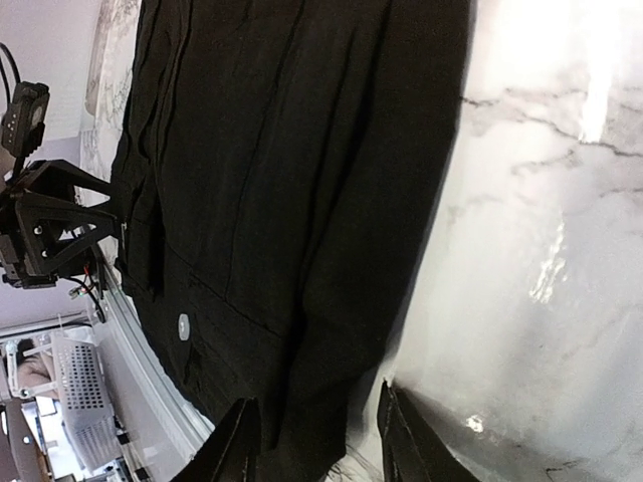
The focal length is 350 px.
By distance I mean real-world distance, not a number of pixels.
(1) For the log: distance between the spot at (113, 290) and the spot at (234, 377)? Tell me briefly.
Solution: Close to 33.5 centimetres.
(2) For the log: distance between the spot at (89, 283) and the spot at (106, 86)? Tell me briefly.
Solution: Close to 29.1 centimetres.
(3) For the log: distance between the spot at (450, 241) and the spot at (284, 12)? Tell me briefly.
Solution: Close to 9.1 centimetres.
(4) Please tell me the depth of the spot at (370, 282) as seen from the camera. Tell me briefly.
Solution: Close to 9.2 centimetres.
(5) What is the distance between the camera and the spot at (284, 12)? Tell me briefly.
Solution: Roughly 10.1 centimetres.
(6) Who's closer to the camera, the spot at (89, 283) or the spot at (450, 241)? Tell me briefly.
Solution: The spot at (450, 241) is nearer the lens.
(7) Tell me how far into the scene the spot at (106, 86) sits, measured from the camera. Tell me briefly.
Solution: About 33.9 centimetres.
